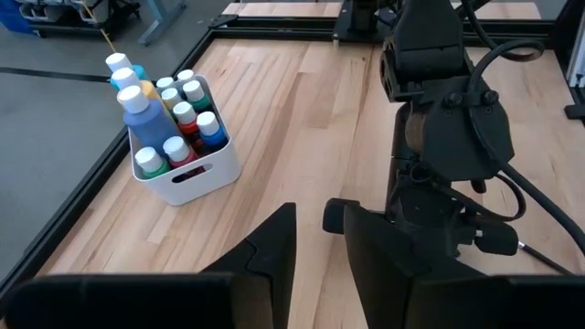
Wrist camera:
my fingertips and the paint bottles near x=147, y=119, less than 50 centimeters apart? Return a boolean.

True

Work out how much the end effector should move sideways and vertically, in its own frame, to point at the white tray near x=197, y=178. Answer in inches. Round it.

Left: 6 inches, then down: 4 inches

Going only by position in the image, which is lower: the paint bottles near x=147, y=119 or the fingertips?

The fingertips

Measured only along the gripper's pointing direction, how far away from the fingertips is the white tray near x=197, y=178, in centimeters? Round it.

Around 29 centimeters

